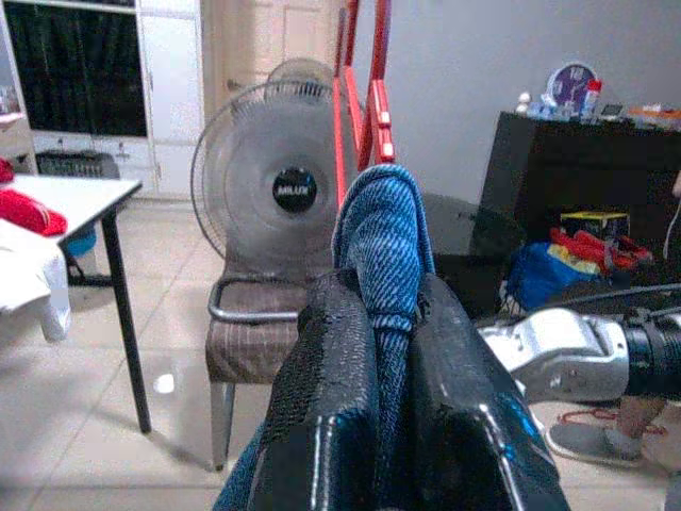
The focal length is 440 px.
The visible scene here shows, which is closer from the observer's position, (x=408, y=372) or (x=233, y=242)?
(x=408, y=372)

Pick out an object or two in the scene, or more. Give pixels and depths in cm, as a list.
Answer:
- standing fan (282, 180): 91.2 cm

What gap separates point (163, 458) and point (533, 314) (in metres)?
1.081

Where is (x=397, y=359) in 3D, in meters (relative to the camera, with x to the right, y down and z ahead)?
(0.009, 0.017, 0.068)

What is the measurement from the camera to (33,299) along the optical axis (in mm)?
527

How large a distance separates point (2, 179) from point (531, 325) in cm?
102.9

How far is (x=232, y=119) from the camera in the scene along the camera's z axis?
90.3 centimetres

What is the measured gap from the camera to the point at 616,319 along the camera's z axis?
31.4 cm

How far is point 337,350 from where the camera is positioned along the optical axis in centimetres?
6.3

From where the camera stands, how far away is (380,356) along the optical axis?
69mm

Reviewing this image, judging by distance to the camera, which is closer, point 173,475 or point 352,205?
point 352,205

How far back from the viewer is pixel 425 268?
92 millimetres

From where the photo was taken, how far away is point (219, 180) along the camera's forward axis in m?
0.933

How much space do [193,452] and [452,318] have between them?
1.225 m

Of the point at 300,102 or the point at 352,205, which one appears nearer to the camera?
the point at 352,205

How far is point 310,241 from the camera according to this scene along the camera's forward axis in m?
0.989

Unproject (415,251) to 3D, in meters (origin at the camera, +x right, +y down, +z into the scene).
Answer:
(0.013, -0.001, 0.080)

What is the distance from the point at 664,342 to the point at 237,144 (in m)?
0.811
